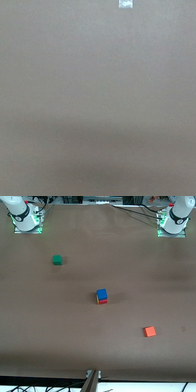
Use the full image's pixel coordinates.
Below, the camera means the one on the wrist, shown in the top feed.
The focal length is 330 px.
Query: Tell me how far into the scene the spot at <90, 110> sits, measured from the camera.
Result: 23.8 inches.
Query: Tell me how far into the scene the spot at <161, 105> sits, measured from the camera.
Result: 23.2 inches.
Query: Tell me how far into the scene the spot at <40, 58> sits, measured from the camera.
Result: 23.7 inches.
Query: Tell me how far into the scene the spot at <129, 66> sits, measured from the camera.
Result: 23.1 inches.
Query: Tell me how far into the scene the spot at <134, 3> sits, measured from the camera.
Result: 22.5 inches.
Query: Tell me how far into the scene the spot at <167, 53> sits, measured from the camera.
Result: 22.7 inches.
